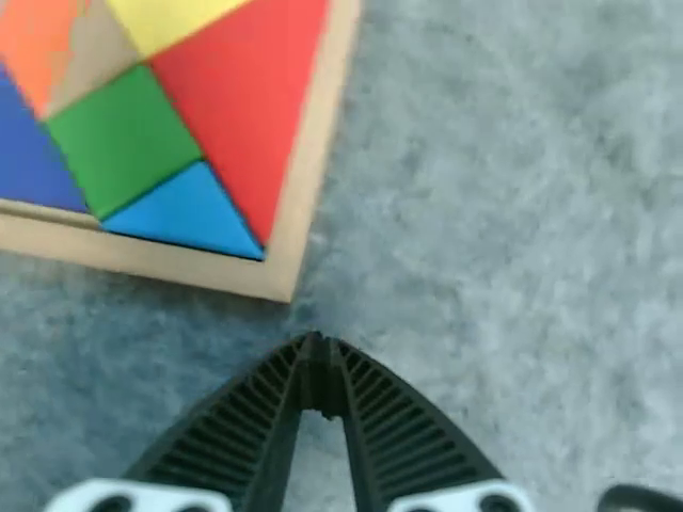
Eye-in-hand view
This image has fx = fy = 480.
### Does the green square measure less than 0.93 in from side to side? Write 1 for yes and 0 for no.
0

